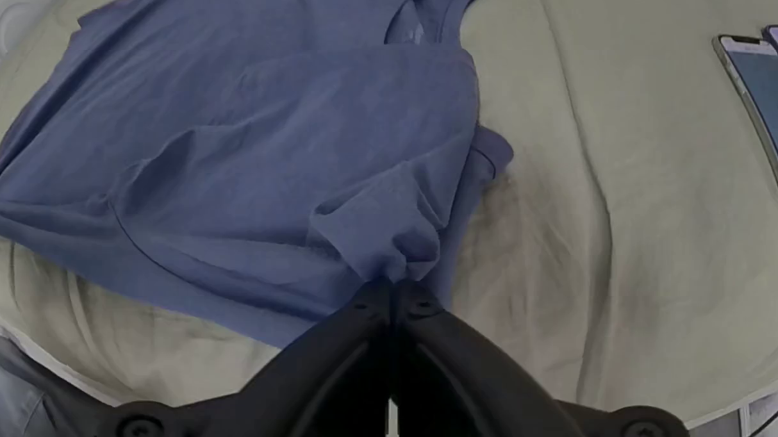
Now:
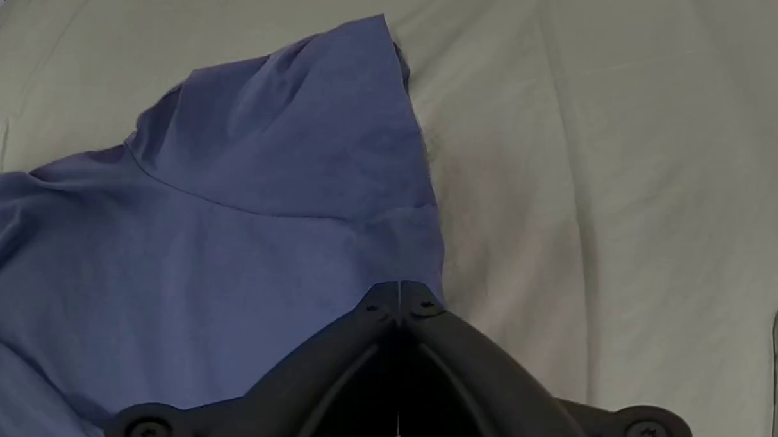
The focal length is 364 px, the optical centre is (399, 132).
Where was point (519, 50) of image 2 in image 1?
out of view
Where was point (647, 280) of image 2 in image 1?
[587, 4]
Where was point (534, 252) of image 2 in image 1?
out of view
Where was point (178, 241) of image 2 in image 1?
[274, 19]
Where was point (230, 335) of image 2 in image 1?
[310, 50]
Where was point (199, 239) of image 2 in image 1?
[290, 14]
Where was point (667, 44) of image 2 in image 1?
out of view
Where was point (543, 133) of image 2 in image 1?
out of view
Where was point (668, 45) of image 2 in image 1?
out of view
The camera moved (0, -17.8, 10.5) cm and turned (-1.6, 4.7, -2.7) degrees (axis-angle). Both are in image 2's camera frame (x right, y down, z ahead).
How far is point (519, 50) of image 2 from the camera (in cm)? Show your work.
Match in image 1: out of view, so can't triangulate
Depth ≈ 24.6 cm
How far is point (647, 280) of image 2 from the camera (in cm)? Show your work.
Match in image 1: (587, 4)
Lens distortion: too large to triangulate
Depth ≈ 15.2 cm
